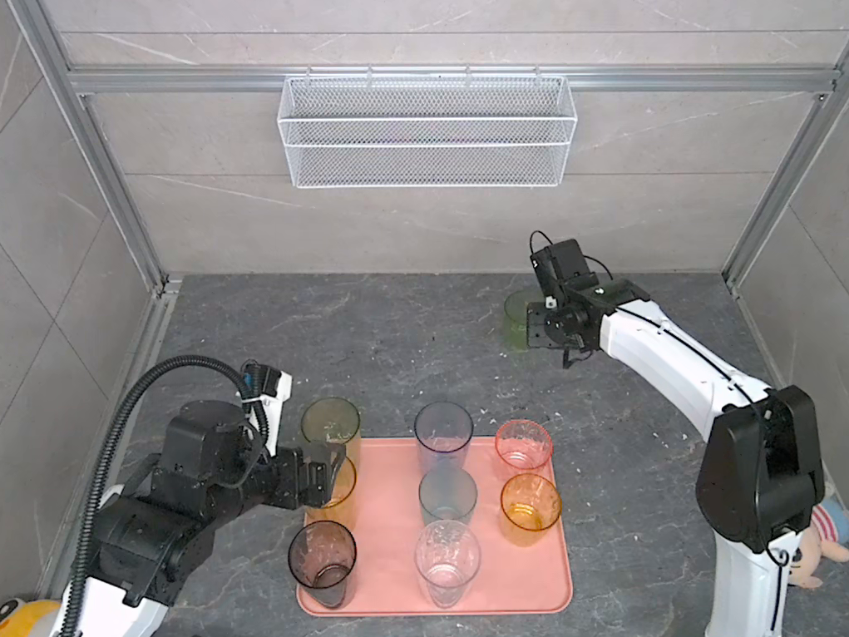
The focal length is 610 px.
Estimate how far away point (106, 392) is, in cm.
109.6
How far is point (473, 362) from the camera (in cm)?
110.0
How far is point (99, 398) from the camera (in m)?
1.09
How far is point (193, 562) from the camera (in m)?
0.49
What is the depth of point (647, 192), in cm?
113.1
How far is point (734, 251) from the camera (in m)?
1.24
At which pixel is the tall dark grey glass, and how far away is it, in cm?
(320, 562), 84.4 cm
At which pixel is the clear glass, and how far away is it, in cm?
(446, 562), 86.1 cm
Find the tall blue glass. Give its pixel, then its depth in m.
(444, 428), 0.880 m
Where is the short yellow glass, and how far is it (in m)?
(530, 505), 0.908 m
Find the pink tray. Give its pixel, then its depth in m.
(486, 535), 0.910 m
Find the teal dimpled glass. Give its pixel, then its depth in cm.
(447, 494), 89.7 cm
